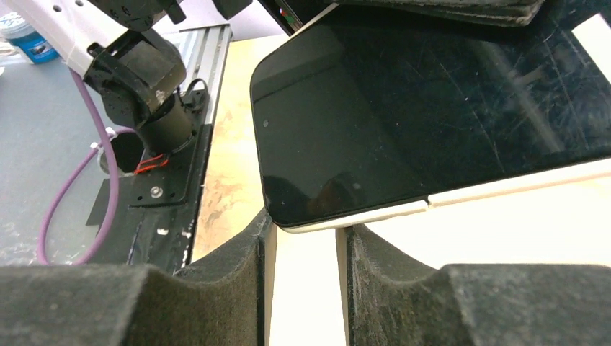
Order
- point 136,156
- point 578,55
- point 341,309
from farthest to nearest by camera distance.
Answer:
point 136,156 → point 341,309 → point 578,55

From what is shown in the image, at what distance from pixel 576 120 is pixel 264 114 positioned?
88 millimetres

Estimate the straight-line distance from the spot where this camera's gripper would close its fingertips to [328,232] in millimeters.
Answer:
182

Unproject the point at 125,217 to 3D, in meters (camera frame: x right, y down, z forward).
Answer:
(-0.213, 0.045, 0.356)

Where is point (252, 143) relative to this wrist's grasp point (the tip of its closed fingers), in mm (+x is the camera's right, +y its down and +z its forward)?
(-76, -60, 261)

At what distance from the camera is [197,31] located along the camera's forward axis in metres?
0.590

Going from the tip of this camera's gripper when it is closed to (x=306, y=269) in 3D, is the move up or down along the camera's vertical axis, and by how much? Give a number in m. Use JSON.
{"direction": "down", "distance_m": 0.074}

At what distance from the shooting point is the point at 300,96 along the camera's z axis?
0.342 ft

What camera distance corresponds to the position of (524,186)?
0.067m

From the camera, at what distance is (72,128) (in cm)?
45.7

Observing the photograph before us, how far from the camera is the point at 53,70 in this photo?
55.8 cm

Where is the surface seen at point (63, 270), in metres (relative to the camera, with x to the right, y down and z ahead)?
(-0.028, 0.010, 0.034)

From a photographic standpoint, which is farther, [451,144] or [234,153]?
[234,153]

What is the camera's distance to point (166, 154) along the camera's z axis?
39.1cm

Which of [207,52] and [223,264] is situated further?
[207,52]

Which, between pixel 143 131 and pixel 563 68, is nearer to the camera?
pixel 563 68

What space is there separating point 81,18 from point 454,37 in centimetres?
32.4

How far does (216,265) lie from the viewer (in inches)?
3.03

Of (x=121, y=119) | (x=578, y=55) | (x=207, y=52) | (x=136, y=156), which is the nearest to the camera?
(x=578, y=55)

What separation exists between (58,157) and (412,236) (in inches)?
18.51

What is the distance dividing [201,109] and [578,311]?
0.465 m

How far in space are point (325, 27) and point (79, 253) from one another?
0.369 m

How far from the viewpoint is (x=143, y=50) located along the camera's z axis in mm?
302

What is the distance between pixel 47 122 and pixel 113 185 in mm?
229

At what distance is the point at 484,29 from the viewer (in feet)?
0.250

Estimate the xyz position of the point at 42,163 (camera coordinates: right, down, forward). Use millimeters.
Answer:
(-368, -20, 422)

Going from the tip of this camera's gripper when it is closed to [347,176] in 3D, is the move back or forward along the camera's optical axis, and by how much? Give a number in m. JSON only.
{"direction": "back", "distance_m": 0.062}
